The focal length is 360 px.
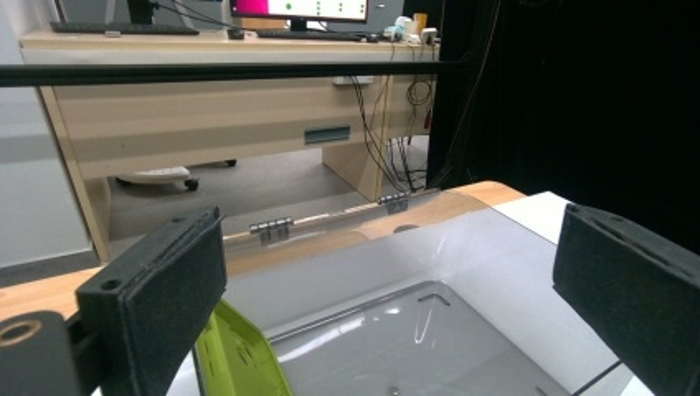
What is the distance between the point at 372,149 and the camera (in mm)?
1680

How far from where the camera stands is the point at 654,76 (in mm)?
1013

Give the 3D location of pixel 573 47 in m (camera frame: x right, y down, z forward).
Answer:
(0.756, -0.506, 1.194)

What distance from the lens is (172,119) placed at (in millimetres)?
1223

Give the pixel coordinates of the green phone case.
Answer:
[240,353]

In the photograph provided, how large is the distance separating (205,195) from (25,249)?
74.5 centimetres

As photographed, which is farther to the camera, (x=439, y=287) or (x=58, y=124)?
(x=58, y=124)

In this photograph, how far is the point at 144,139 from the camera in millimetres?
1208

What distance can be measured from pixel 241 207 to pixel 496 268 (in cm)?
156.3

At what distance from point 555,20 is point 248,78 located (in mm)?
1063

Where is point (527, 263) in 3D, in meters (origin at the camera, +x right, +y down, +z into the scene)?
(0.131, 0.049, 0.261)

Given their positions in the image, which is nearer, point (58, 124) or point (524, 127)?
point (58, 124)

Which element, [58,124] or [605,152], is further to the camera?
[605,152]

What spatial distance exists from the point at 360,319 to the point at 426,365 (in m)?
0.06

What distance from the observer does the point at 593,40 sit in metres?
1.14

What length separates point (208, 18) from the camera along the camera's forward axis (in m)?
1.52

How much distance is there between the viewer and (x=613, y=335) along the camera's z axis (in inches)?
3.12

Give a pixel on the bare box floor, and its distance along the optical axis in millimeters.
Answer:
(430, 329), 294 millimeters

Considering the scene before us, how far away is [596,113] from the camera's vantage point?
3.849 feet
